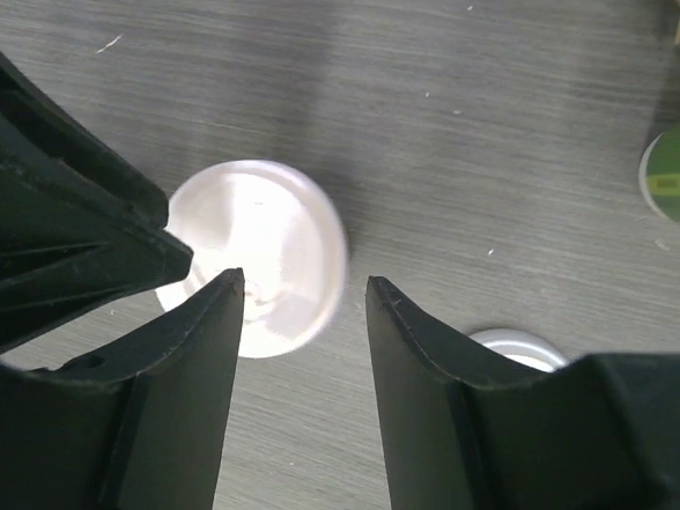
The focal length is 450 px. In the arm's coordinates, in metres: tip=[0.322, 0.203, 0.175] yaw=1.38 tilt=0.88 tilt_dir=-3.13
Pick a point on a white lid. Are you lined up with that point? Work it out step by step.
White lid: at (255, 215)
Where the gripper would land, going straight down: (326, 274)
Error right in the picture ≈ -0.030 m
Error up in the picture ≈ 0.024 m
Picture right, in the arm's axes = (cos(yaw), sin(yaw)) = (cos(1.38), sin(1.38)) = (0.190, 0.982)
Picture up, in the arm's axes = (-sin(yaw), cos(yaw)) = (-0.982, 0.190)
Move = error right · picture right + error up · picture up = -0.030 · (0.190, 0.982) + 0.024 · (-0.982, 0.190) = (-0.029, -0.025) m
Target = tip + move = (0.322, 0.203) + (-0.029, -0.025) = (0.293, 0.178) m
Distance to move = √((-0.029)² + (-0.025)²) = 0.038 m
Lined up (within 0.02 m)? 0.038 ≥ 0.02, so no
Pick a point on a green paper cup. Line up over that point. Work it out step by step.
Green paper cup: at (660, 162)
Where the gripper would land, going straight down: (326, 274)
Error right in the picture ≈ 0.160 m
Error up in the picture ≈ 0.053 m
Picture right, in the arm's axes = (cos(yaw), sin(yaw)) = (cos(1.38), sin(1.38)) = (0.190, 0.982)
Picture up, in the arm's axes = (-sin(yaw), cos(yaw)) = (-0.982, 0.190)
Move = error right · picture right + error up · picture up = 0.160 · (0.190, 0.982) + 0.053 · (-0.982, 0.190) = (-0.022, 0.167) m
Target = tip + move = (0.322, 0.203) + (-0.022, 0.167) = (0.300, 0.370) m
Distance to move = √((-0.022)² + 0.167²) = 0.168 m
Already lined up (within 0.02 m)? 0.168 ≥ 0.02, so no
